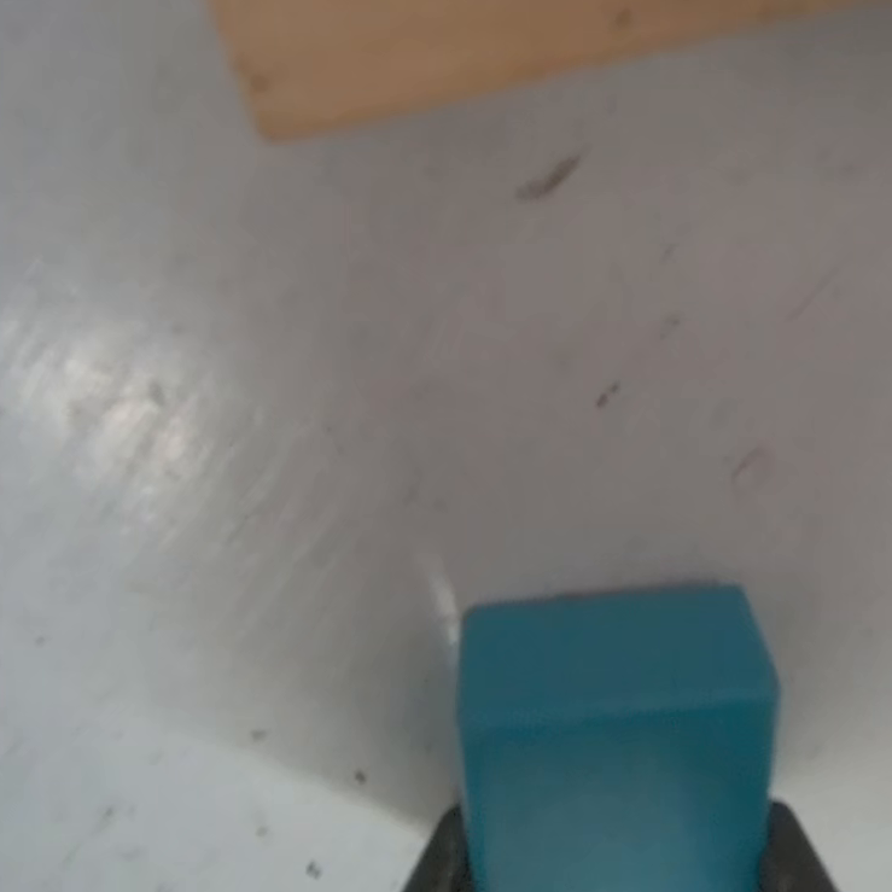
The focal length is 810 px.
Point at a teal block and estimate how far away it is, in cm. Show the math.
Pixel: (614, 691)
Opposite edges: (465, 810), (768, 810)
Size in pixels = 768 - 465 = 303 px
Real size: about 2.9 cm
Distance from the camera = focal length * real size / size in pixels = 810 * 2.9 / 303 = 7.8 cm
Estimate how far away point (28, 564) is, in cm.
7.2
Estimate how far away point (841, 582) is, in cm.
9.1
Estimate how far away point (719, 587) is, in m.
0.086
